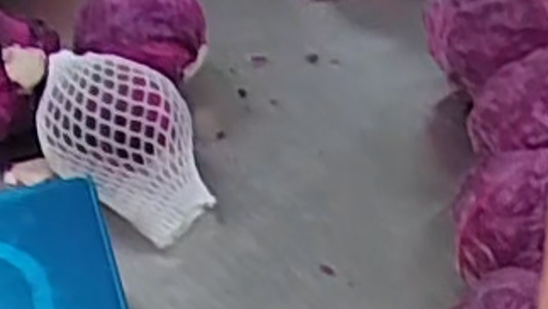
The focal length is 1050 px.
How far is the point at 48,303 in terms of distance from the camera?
59.0 centimetres

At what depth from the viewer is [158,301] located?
2.430 feet

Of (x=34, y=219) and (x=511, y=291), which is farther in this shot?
(x=34, y=219)

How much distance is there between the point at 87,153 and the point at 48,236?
0.162 meters

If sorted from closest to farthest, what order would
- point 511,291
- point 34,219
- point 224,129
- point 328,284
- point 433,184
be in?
point 511,291
point 34,219
point 328,284
point 433,184
point 224,129

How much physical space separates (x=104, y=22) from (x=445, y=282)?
372 mm

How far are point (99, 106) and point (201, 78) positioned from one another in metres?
0.173

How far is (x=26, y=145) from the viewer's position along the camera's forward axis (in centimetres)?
89.0

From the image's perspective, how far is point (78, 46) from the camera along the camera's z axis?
923 mm

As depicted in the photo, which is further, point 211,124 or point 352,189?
point 211,124

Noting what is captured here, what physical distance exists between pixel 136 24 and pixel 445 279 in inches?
13.67

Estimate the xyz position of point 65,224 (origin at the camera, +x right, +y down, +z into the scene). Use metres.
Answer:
(-0.127, 0.043, 0.642)

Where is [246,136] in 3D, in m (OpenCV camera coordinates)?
(-0.024, -0.016, 0.916)

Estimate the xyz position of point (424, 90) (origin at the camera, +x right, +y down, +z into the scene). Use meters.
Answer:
(0.131, -0.055, 0.913)

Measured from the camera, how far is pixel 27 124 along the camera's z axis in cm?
88.6

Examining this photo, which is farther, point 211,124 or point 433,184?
point 211,124

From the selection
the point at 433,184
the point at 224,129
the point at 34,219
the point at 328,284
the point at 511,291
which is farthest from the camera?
the point at 224,129

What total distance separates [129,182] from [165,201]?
0.100 ft

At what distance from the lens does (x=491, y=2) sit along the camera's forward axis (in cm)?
84.6

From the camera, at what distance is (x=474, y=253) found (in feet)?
2.203

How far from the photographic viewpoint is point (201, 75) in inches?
37.28

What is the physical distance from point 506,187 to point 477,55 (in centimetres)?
22.0

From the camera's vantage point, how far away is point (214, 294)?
0.753 m
